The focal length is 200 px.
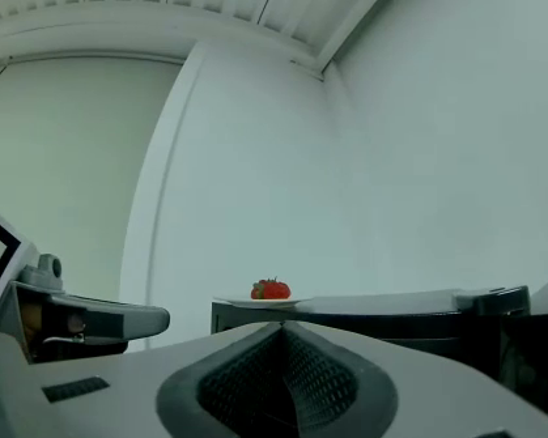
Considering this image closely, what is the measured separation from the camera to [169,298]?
610 millimetres

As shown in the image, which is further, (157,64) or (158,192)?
(157,64)

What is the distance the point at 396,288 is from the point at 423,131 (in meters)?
0.708

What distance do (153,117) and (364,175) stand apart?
119.9 centimetres

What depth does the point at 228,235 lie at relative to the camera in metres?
0.749

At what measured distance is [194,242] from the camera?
697 millimetres

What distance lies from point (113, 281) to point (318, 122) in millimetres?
1362

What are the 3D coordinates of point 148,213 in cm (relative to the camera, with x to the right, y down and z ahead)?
(-45.1, -2.1, 65.5)

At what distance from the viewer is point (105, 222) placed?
0.742m

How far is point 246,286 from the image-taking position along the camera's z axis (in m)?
0.716

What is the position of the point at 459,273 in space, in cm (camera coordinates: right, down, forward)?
(67.0, 19.6, 53.6)

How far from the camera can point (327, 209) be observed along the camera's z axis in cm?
96.0

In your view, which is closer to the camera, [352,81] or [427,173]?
[427,173]

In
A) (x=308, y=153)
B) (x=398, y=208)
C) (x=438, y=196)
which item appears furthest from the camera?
(x=308, y=153)

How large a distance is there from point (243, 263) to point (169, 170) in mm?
470

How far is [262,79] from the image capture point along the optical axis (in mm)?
1096

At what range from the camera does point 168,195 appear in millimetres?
708

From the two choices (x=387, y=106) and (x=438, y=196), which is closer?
(x=438, y=196)

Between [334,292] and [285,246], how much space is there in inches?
12.08

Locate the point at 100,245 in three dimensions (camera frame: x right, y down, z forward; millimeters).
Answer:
(-756, 107, 710)

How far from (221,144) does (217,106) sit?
238mm

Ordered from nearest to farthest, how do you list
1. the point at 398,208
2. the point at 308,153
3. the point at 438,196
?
1. the point at 438,196
2. the point at 398,208
3. the point at 308,153

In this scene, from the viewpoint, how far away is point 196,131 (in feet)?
2.723
